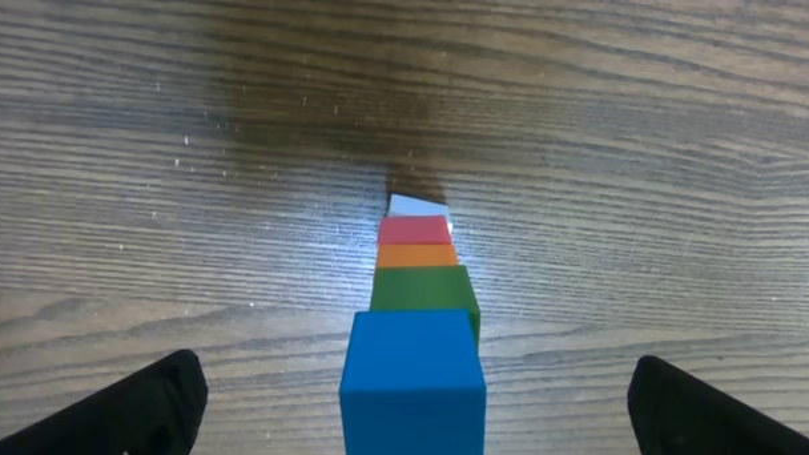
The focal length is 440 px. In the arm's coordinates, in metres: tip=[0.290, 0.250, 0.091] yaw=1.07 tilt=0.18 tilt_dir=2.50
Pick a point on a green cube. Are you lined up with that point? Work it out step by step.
Green cube: at (409, 288)
Going straight down, the gripper lands at: (415, 377)
Offset right in the image: about -0.001 m
Offset up in the image: about 0.013 m
Image right, in the arm's axes = (cos(yaw), sin(yaw)) = (cos(1.07), sin(1.07)) = (0.480, 0.877)
Image up, in the arm's axes = (-sin(yaw), cos(yaw)) = (-0.877, 0.480)
Move = offset right * image right + offset up * image up = -0.001 * (0.480, 0.877) + 0.013 * (-0.877, 0.480) = (-0.012, 0.005) m
New position = tip + move = (0.290, 0.250) + (-0.012, 0.005) = (0.278, 0.255) m
Distance to move = sqrt((-0.012)^2 + 0.005^2) = 0.013 m
Lined up (within 0.02 m)? 0.013 < 0.02, so yes
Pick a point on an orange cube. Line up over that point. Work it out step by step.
Orange cube: at (397, 254)
Going straight down, the gripper lands at: (415, 377)
Offset right in the image: about -0.005 m
Offset up in the image: about 0.014 m
Image right, in the arm's axes = (cos(yaw), sin(yaw)) = (cos(1.07), sin(1.07)) = (0.480, 0.877)
Image up, in the arm's axes = (-sin(yaw), cos(yaw)) = (-0.877, 0.480)
Move = offset right * image right + offset up * image up = -0.005 * (0.480, 0.877) + 0.014 * (-0.877, 0.480) = (-0.015, 0.002) m
New position = tip + move = (0.290, 0.250) + (-0.015, 0.002) = (0.275, 0.252) m
Distance to move = sqrt((-0.015)^2 + 0.002^2) = 0.015 m
Lined up to begin with (within 0.02 m)? 0.015 < 0.02, so yes
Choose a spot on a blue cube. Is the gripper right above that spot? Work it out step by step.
Blue cube: at (411, 386)
Going straight down, the gripper lands at: (415, 377)
Offset right in the image: about -0.001 m
Offset up in the image: about 0.008 m (as if seen from straight overhead; perspective puts the point's pixel below the landing spot)
Image right, in the arm's axes = (cos(yaw), sin(yaw)) = (cos(1.07), sin(1.07)) = (0.480, 0.877)
Image up, in the arm's axes = (-sin(yaw), cos(yaw)) = (-0.877, 0.480)
Move = offset right * image right + offset up * image up = -0.001 * (0.480, 0.877) + 0.008 * (-0.877, 0.480) = (-0.007, 0.003) m
New position = tip + move = (0.290, 0.250) + (-0.007, 0.003) = (0.283, 0.253) m
Distance to move = sqrt((-0.007)^2 + 0.003^2) = 0.008 m
Lined up (within 0.02 m)? 0.008 < 0.02, so yes
